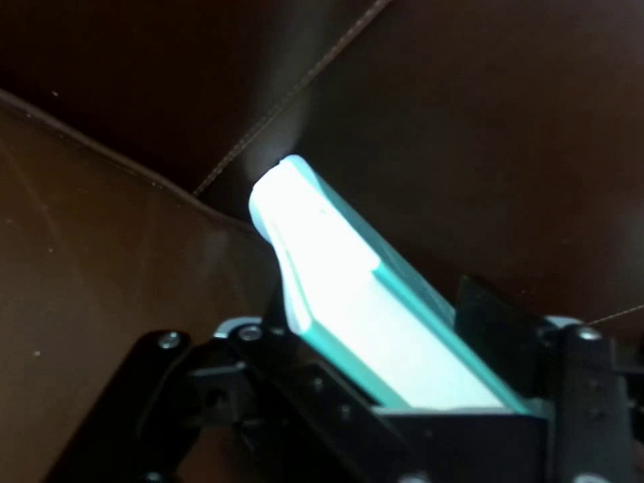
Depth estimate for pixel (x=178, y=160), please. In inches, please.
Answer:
9 inches from the camera.
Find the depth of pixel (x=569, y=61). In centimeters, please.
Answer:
21 centimeters.
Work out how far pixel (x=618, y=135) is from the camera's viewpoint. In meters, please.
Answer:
Estimated at 0.24 meters.
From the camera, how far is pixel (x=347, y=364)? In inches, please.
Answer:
5 inches from the camera.
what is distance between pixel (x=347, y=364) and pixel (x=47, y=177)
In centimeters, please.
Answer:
Approximately 12 centimeters.
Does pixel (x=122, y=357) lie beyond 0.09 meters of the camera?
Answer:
Yep.
